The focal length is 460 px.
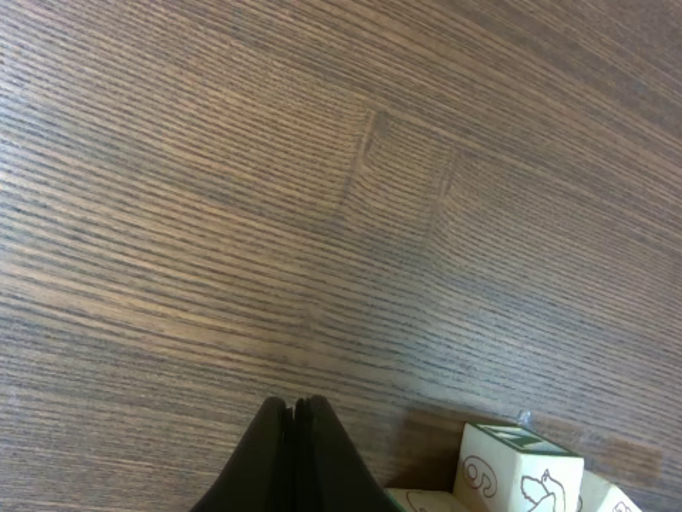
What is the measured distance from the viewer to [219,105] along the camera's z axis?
0.145 metres

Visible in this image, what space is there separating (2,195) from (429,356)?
0.493ft

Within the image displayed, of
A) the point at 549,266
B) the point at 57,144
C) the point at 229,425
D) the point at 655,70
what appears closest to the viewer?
the point at 57,144

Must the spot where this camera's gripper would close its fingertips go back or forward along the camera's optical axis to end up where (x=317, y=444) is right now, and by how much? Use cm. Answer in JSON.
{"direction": "back", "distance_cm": 2.4}

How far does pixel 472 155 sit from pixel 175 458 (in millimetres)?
151

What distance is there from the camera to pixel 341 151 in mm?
161

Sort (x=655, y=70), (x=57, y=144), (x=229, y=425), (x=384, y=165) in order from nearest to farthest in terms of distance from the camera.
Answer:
(x=57, y=144) < (x=229, y=425) < (x=384, y=165) < (x=655, y=70)

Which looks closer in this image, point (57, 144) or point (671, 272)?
point (57, 144)

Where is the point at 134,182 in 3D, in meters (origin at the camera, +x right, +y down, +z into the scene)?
(-0.063, -0.022, 0.135)

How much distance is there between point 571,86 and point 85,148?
191 millimetres

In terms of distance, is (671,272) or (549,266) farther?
(671,272)

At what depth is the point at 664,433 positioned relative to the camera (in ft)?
0.751

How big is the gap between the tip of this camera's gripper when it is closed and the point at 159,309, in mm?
66

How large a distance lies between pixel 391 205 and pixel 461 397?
0.079m

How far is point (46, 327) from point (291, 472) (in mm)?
93

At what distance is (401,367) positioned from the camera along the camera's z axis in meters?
0.172

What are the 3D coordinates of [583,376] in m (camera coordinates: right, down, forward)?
(0.104, 0.052, 0.208)

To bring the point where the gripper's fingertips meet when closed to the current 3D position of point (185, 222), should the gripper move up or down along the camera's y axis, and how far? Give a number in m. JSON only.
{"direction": "up", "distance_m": 0.044}

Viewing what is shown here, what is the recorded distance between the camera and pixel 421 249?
0.574 ft

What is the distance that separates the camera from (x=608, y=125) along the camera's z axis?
21.1 cm

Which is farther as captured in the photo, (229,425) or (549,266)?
(549,266)

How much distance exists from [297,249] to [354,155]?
0.039m

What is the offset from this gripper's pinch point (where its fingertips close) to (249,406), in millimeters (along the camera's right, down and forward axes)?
(-21, 16, 55)

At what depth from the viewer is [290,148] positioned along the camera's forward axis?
0.154 metres

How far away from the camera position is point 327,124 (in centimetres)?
15.9

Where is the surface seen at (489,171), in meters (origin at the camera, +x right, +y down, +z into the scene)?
(0.058, -0.033, 0.186)

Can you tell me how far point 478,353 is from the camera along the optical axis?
0.186m
